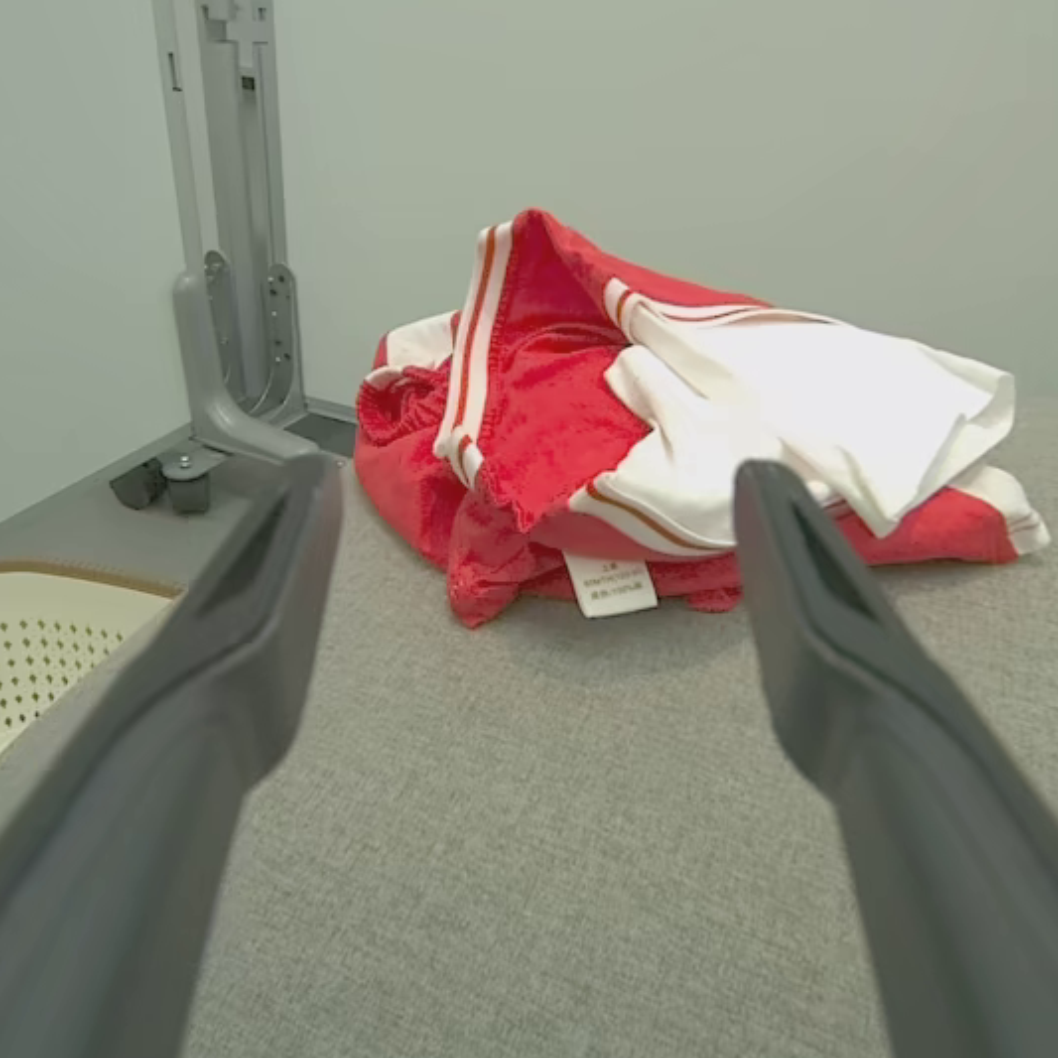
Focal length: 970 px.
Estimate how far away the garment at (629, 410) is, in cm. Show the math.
Physical size ≈ 27.1 cm
Endpoints: (359, 426), (1013, 388)
Apparent size = √((1013 - 359)² + (426 - 388)²) = 655 px
Depth = focal length · physical size / apparent size = 970 · 27.1 / 655 = 40.1 cm
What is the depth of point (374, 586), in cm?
36.2
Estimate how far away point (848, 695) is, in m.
0.078
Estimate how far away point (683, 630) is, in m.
0.333
